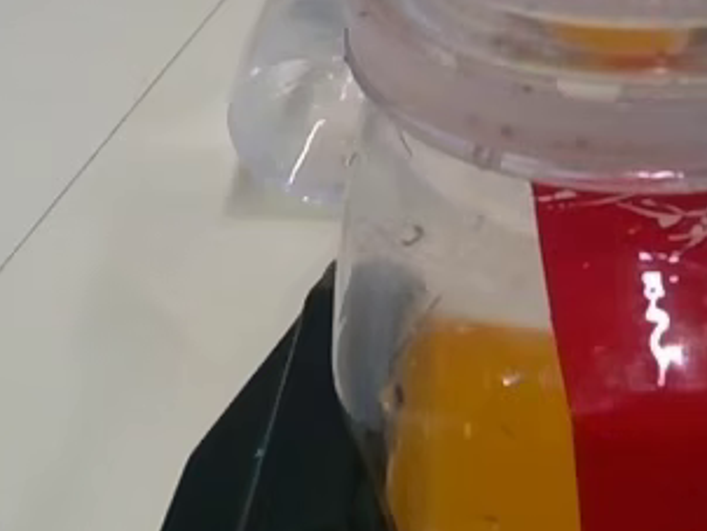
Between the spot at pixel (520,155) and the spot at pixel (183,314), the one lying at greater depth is the spot at pixel (183,314).
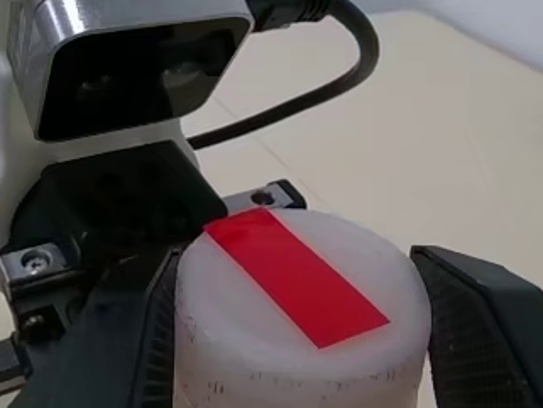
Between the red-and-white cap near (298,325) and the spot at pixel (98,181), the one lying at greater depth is the spot at pixel (98,181).
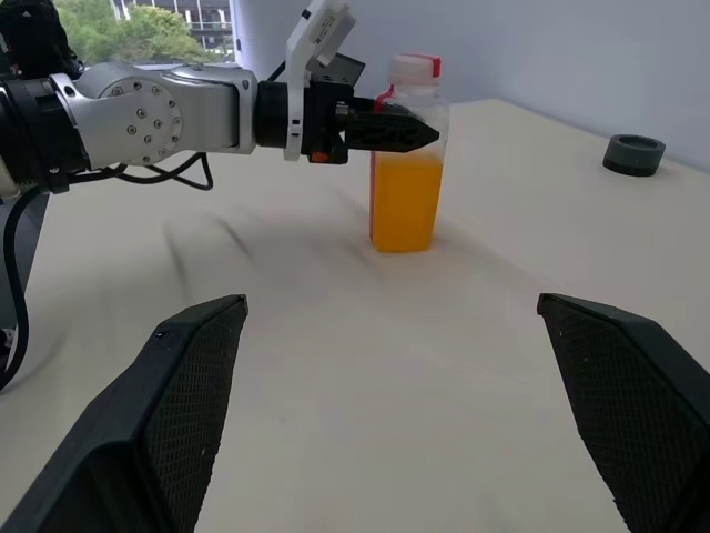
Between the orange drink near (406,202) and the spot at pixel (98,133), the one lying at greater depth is the orange drink near (406,202).
